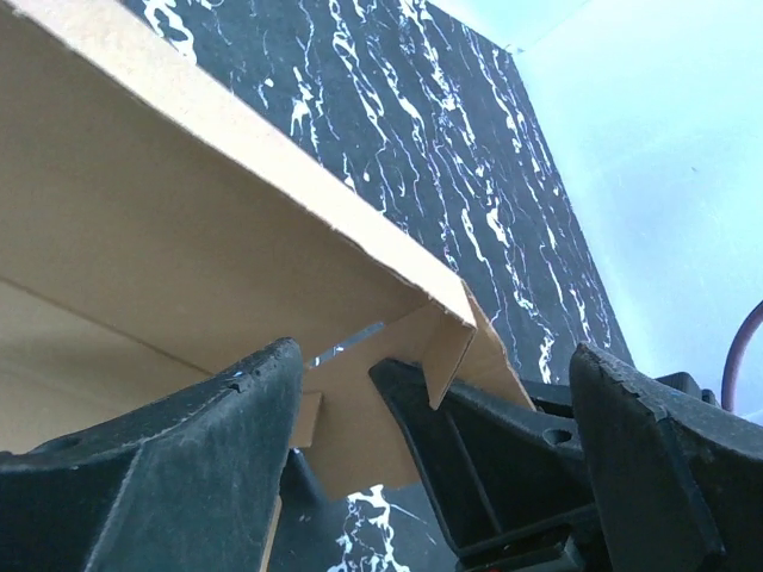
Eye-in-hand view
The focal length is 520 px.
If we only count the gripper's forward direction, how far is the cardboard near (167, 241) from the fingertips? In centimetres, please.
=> Roughly 4.4 cm.
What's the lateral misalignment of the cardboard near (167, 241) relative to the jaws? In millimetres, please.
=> Left: 92 mm.
